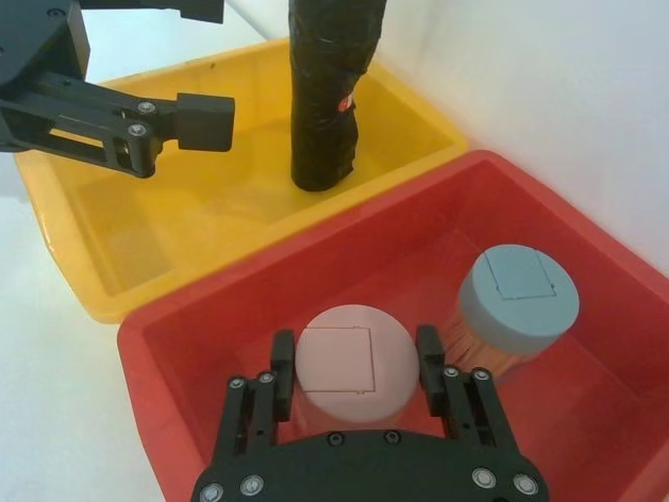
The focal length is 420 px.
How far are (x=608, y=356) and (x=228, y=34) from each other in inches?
16.87

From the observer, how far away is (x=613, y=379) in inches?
9.57

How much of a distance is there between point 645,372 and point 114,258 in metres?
0.326

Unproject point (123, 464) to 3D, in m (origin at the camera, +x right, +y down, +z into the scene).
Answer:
(-0.107, 0.109, 0.212)

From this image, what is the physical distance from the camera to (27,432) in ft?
0.720

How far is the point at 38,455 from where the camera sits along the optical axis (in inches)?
8.40

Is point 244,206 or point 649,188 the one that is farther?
point 244,206

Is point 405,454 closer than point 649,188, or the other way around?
point 405,454

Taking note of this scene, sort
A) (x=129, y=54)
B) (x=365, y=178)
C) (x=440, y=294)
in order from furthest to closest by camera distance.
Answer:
(x=129, y=54) > (x=365, y=178) > (x=440, y=294)

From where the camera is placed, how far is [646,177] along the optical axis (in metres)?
0.218

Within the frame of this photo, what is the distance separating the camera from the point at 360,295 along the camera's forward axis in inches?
10.45

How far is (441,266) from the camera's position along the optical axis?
0.284 meters

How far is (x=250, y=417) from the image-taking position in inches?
5.30

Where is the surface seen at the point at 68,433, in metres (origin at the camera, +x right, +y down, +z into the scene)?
(-0.140, 0.096, 0.219)

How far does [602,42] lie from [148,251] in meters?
0.289

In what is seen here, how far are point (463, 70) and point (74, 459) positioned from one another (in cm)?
32.8

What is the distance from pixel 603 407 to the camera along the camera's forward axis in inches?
9.23

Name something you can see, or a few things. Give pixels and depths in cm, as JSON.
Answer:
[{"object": "red bin", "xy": [294, 246], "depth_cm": 20.9}, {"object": "blue jar", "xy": [522, 301], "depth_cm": 17.8}, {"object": "bag", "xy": [325, 94], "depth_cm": 23.4}, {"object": "pink jar", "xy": [352, 380], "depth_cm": 15.5}, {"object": "yellow bin", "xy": [155, 241], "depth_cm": 28.4}]
